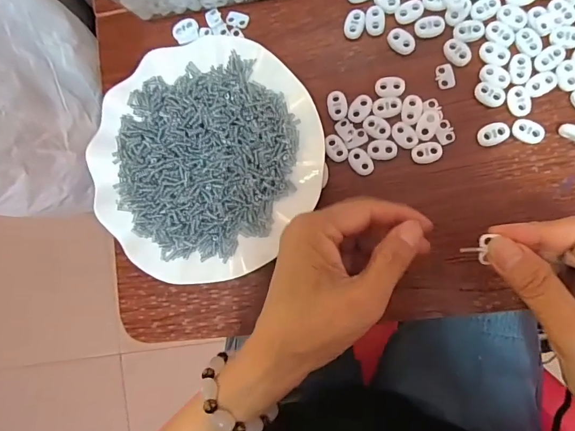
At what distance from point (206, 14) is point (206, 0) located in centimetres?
1.1

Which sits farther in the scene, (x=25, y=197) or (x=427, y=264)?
(x=25, y=197)

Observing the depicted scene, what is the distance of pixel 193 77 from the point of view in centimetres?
33.3

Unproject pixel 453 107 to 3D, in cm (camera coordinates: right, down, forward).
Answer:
(12.7, -8.3, 30.3)

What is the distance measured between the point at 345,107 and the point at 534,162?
148mm

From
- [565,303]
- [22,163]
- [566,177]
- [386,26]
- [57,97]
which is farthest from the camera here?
[57,97]

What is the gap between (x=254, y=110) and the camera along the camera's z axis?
1.039ft

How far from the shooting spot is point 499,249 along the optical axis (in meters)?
0.22

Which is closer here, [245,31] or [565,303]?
[565,303]

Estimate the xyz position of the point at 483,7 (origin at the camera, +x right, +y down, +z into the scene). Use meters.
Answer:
(0.149, -0.158, 0.298)

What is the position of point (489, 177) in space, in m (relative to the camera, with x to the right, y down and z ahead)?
(0.152, -0.029, 0.296)

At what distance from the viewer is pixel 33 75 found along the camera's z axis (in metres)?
0.61

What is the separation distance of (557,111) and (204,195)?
27.3cm

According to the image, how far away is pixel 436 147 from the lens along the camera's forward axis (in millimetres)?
301

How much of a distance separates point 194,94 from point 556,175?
283 mm

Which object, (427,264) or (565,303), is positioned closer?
(565,303)

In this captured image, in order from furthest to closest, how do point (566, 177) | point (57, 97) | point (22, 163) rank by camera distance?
point (57, 97) → point (22, 163) → point (566, 177)

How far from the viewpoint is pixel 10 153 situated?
0.56 meters

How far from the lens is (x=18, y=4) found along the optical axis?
23.50 inches

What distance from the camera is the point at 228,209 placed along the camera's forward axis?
32.3 cm

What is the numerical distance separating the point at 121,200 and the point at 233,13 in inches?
7.10

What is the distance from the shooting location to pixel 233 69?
1.061 feet

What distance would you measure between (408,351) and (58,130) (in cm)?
58.2
